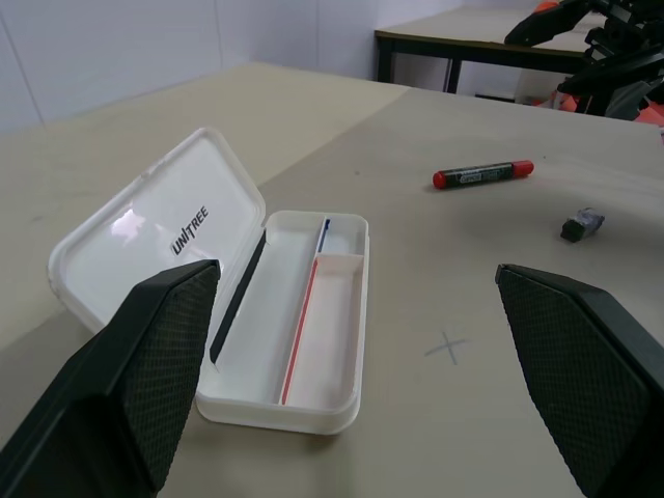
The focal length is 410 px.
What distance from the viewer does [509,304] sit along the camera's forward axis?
9.8cm

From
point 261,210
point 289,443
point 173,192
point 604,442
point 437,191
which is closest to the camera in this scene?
point 604,442

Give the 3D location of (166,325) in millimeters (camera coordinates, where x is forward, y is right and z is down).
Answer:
(71, -28, 13)

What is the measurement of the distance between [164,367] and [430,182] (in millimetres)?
409

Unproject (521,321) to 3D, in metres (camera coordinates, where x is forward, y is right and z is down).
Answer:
(0.092, 0.043, 0.016)

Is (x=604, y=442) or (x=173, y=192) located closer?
(x=604, y=442)

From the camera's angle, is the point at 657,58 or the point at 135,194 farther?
the point at 657,58

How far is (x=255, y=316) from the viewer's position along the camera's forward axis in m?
0.262

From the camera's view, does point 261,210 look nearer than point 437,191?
Yes

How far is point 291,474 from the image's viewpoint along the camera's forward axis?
0.185 meters

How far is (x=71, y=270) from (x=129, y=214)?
46 millimetres

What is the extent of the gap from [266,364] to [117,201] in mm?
118

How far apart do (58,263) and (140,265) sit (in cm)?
4.2

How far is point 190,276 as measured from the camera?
8.8 centimetres

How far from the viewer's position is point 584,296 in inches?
2.91

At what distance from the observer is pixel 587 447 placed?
2.69 inches

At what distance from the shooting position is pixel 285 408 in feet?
0.621

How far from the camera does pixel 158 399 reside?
0.221 feet

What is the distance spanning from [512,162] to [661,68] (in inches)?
6.61

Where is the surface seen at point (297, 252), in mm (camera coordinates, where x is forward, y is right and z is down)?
(320, -26, 1)

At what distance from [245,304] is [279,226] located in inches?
3.81

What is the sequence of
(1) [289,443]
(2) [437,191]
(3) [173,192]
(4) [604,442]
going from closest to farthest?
(4) [604,442] < (1) [289,443] < (3) [173,192] < (2) [437,191]

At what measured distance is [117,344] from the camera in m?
0.063
